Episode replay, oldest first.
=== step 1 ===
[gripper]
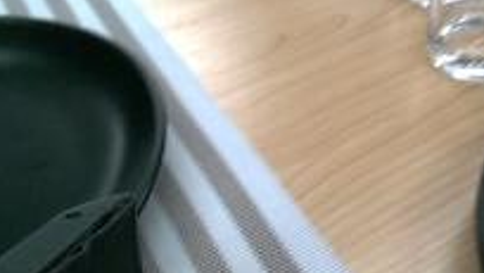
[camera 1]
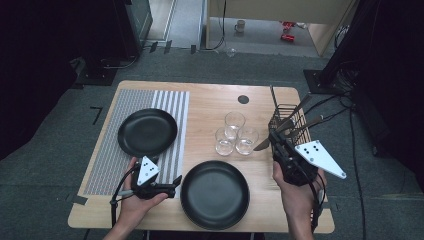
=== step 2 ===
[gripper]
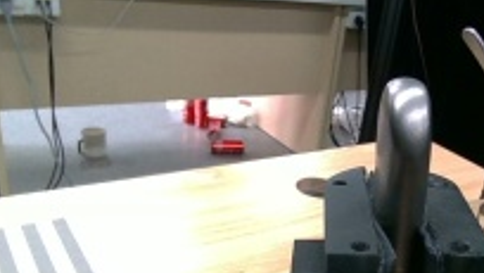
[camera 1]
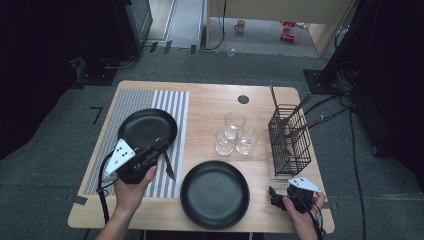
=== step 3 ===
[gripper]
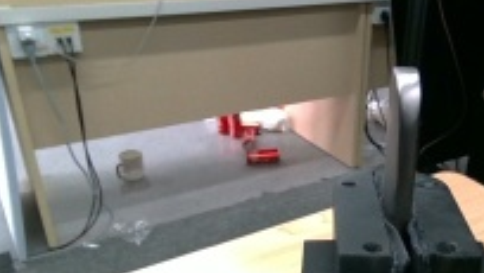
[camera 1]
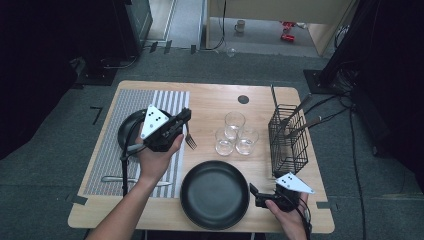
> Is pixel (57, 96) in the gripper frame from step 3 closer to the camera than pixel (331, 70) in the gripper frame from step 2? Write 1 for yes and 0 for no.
1
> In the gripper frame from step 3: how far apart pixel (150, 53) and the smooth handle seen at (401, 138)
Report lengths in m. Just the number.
1.578
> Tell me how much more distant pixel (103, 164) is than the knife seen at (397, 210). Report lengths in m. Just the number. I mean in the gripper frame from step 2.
1.974
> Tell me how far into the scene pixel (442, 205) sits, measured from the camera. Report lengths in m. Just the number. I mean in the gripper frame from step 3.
0.091
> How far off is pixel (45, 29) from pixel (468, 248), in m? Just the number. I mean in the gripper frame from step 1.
0.231
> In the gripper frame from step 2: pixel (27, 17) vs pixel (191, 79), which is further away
pixel (191, 79)
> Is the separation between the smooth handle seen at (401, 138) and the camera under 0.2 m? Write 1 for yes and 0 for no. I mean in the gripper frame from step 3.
1
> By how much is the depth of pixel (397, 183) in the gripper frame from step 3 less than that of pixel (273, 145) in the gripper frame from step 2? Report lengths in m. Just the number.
2.292
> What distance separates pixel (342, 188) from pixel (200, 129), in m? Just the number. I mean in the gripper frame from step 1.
0.078
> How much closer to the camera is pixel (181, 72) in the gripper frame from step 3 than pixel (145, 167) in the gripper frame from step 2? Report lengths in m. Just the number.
0.393
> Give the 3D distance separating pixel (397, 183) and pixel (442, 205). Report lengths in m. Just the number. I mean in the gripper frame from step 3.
0.012
